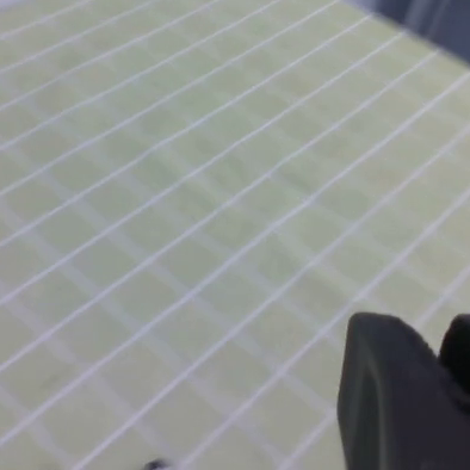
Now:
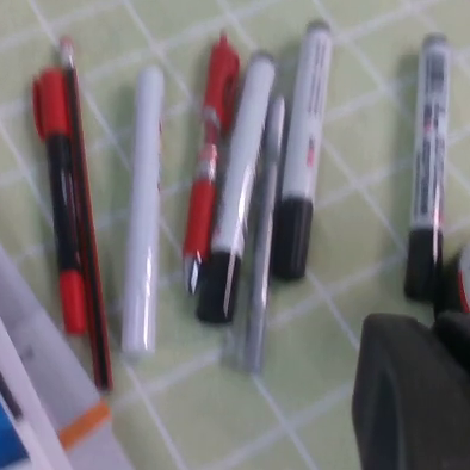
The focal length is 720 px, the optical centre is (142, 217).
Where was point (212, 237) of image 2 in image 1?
out of view
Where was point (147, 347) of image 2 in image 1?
out of view
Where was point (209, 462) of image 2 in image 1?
out of view
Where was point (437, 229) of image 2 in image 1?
out of view
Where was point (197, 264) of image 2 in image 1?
out of view
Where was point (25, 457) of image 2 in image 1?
out of view
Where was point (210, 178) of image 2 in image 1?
out of view
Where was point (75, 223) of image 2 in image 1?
out of view
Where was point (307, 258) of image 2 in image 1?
out of view
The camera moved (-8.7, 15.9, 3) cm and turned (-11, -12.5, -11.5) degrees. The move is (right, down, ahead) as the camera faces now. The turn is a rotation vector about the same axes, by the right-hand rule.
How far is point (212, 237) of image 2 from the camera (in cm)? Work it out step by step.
Match in image 1: out of view, so can't triangulate
Estimated depth ≈ 33.2 cm
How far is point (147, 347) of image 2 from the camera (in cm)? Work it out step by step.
Match in image 1: out of view, so can't triangulate
Estimated depth ≈ 30.5 cm
